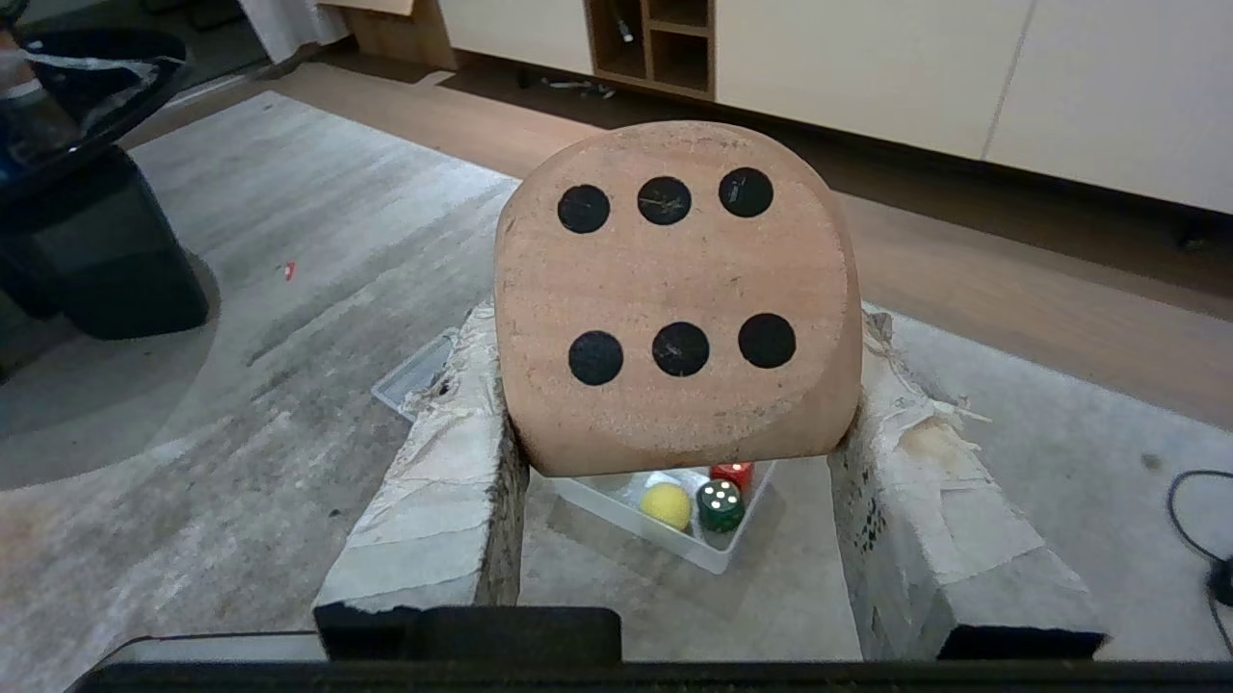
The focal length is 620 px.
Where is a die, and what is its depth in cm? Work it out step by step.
Pixel: (721, 503)
Edges: (716, 480), (724, 532)
Apparent size = √((724 - 716)² + (532 - 480)²) = 53 px
Physical size ≈ 6.3 cm
Depth = focal length · physical size / apparent size = 620 · 6.3 / 53 = 73.7 cm
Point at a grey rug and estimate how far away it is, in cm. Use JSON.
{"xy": [233, 434], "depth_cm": 98.8}
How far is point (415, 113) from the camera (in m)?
1.857
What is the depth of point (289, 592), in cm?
78.6
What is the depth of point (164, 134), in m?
1.920
